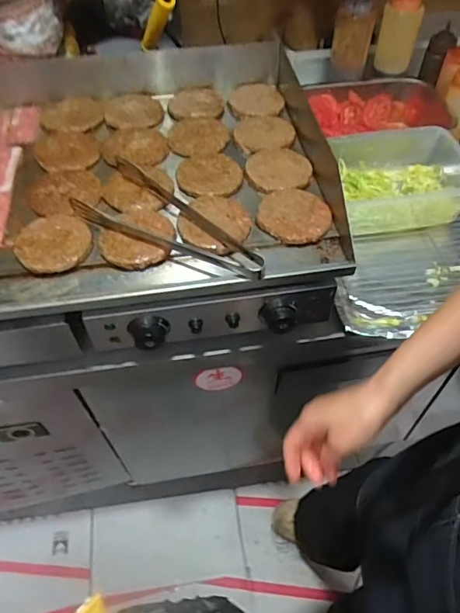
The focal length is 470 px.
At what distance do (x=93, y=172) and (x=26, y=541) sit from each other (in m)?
0.982

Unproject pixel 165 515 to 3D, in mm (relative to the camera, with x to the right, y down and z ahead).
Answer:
(-172, 555, 1236)

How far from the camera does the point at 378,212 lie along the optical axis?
2.619ft

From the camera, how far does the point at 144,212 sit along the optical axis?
635mm

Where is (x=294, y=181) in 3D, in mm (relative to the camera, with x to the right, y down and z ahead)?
(96, -185, 688)

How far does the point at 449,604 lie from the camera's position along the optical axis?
37.2 cm

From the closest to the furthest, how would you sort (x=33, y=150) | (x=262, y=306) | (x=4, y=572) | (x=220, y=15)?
(x=262, y=306) < (x=33, y=150) < (x=220, y=15) < (x=4, y=572)

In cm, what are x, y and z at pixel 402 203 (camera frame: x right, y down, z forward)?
(29.4, -17.5, 79.3)

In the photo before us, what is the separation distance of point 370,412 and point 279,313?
21.3 centimetres

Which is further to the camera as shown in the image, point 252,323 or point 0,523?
point 0,523

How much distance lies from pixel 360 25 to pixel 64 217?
2.164 feet

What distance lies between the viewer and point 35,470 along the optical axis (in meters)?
0.975

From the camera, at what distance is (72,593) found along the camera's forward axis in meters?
1.140

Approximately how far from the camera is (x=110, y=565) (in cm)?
117.6

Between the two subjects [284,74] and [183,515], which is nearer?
[284,74]

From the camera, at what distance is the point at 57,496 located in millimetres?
1128

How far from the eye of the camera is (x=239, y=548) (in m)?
1.208

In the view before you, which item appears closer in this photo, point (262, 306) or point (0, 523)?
point (262, 306)

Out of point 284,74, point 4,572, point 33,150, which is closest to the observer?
point 33,150

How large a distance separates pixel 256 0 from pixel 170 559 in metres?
1.313

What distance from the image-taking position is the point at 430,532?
448mm

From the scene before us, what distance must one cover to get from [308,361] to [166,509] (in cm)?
69.3

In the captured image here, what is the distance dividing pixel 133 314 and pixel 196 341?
0.108 m
